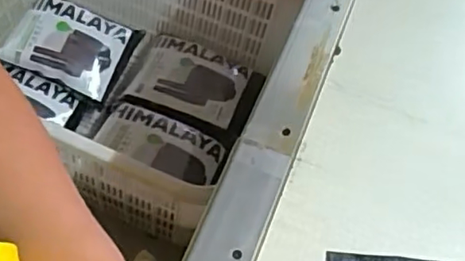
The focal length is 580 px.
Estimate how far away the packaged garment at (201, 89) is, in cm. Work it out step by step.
Edge pixels: (142, 62), (251, 111)
True size ≈ 28.7 cm
Size in the image = √((251 − 142)² + (111 − 62)²) = 120 px
Distance from the camera = focal length × true size ÷ size in the image = 580 × 28.7 ÷ 120 = 138.7 cm
